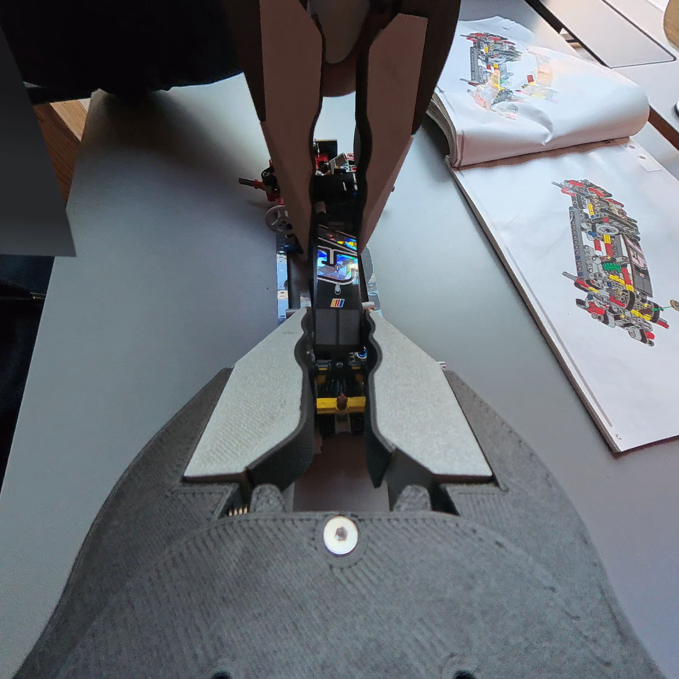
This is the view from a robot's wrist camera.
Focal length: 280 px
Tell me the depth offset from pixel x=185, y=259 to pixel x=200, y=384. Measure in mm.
-40mm
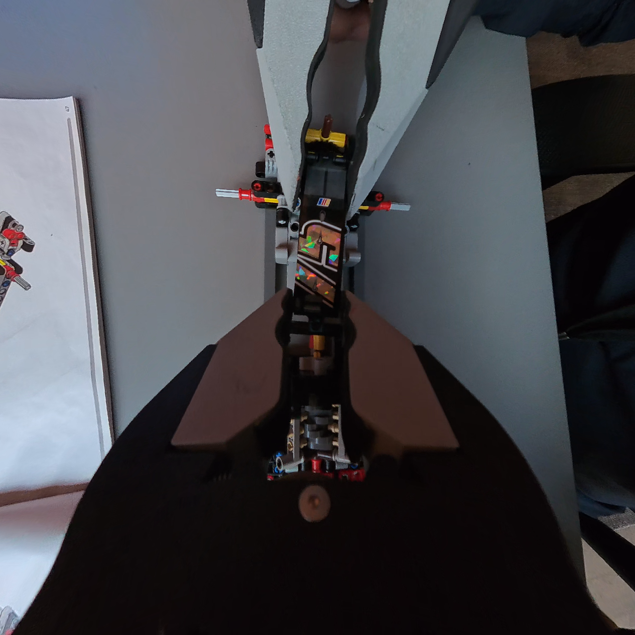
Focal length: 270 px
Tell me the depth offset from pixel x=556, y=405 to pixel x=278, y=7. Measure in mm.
-123mm
